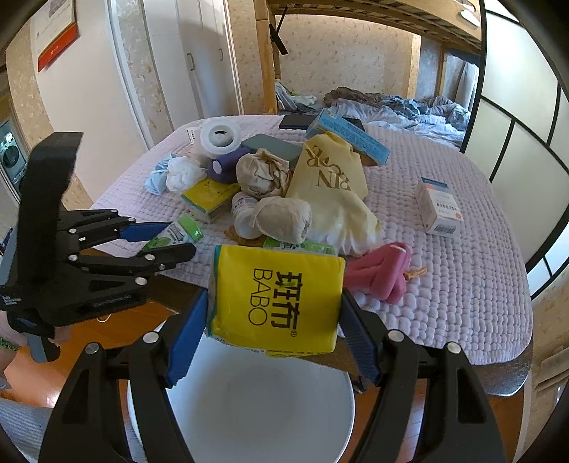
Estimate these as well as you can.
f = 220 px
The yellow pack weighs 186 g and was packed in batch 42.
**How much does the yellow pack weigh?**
186 g

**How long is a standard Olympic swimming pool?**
A standard Olympic swimming pool is 50 metres long.

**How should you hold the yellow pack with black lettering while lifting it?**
Gently, without squashing it

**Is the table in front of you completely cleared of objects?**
No, there is a pile of items on it.

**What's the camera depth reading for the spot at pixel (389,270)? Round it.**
0.14 m

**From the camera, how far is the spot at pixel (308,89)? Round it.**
2.17 m

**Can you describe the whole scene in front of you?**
A table with a light, patterned cover holds a cluttered pile of items, including crumpled packaging, boxes and a roll of tape. Black gripper fingers are at the front around a yellow pack, and another black gripper reaches in from the left. Behind the table there is a wooden frame with crumpled plastic beneath it.

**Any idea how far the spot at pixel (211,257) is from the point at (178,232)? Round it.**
0.04 m

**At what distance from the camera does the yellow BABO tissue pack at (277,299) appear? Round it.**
0.10 m

